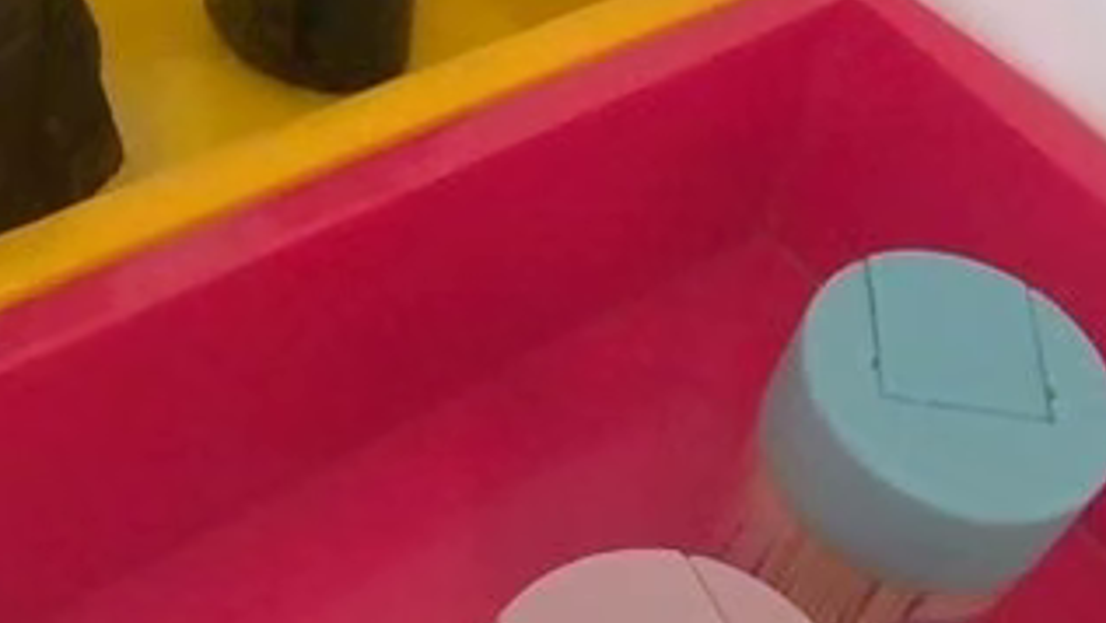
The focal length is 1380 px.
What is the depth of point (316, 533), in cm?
24.5
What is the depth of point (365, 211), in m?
0.209
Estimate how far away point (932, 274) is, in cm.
20.2
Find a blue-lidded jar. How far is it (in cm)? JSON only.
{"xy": [936, 411], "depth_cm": 18.8}
